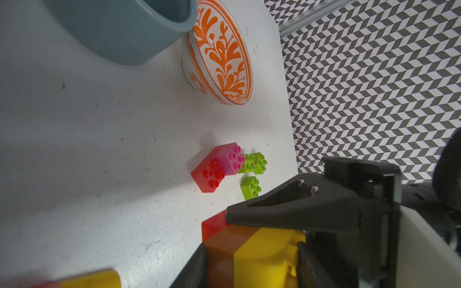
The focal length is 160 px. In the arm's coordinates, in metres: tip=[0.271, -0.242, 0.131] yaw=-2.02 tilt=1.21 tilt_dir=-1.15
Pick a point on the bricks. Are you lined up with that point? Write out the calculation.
Bricks: pixel (209, 174)
Where the gripper would land if it went straight down: (141, 234)
Error right in the image ≈ 0.059 m
Error up in the image ≈ 0.061 m
Image right, in the arm's axes = (cos(yaw), sin(yaw)) = (cos(-2.02), sin(-2.02)) = (-0.434, -0.901)
Image up, in the arm's axes = (-sin(yaw), cos(yaw)) = (0.901, -0.434)
Move = error right × image right + error up × image up = 0.059 × (-0.434, -0.901) + 0.061 × (0.901, -0.434) = (0.029, -0.080) m
New position = tip + move = (0.271, -0.242) + (0.029, -0.080) = (0.300, -0.322) m
Distance to move = √(0.029² + (-0.080)²) = 0.085 m
Lined up (within 0.02 m)? 0.085 ≥ 0.02, so no
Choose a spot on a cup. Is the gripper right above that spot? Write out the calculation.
Cup: pixel (119, 30)
Where the gripper would land if it went straight down: (141, 234)
Error right in the image ≈ -0.067 m
Error up in the image ≈ 0.128 m
Image right, in the arm's axes = (cos(yaw), sin(yaw)) = (cos(-2.02), sin(-2.02)) = (-0.434, -0.901)
Image up, in the arm's axes = (-sin(yaw), cos(yaw)) = (0.901, -0.434)
Move = error right × image right + error up × image up = -0.067 × (-0.434, -0.901) + 0.128 × (0.901, -0.434) = (0.144, 0.005) m
New position = tip + move = (0.271, -0.242) + (0.144, 0.005) = (0.415, -0.237) m
Distance to move = √(0.144² + 0.005²) = 0.144 m
Lined up (within 0.02 m)? 0.144 ≥ 0.02, so no
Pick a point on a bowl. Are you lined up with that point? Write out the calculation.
Bowl: pixel (225, 57)
Where the gripper would land if it went straight down: (141, 234)
Error right in the image ≈ 0.057 m
Error up in the image ≈ 0.230 m
Image right, in the arm's axes = (cos(yaw), sin(yaw)) = (cos(-2.02), sin(-2.02)) = (-0.434, -0.901)
Image up, in the arm's axes = (-sin(yaw), cos(yaw)) = (0.901, -0.434)
Move = error right × image right + error up × image up = 0.057 × (-0.434, -0.901) + 0.230 × (0.901, -0.434) = (0.182, -0.151) m
New position = tip + move = (0.271, -0.242) + (0.182, -0.151) = (0.453, -0.393) m
Distance to move = √(0.182² + (-0.151)²) = 0.236 m
Lined up (within 0.02 m)? 0.236 ≥ 0.02, so no
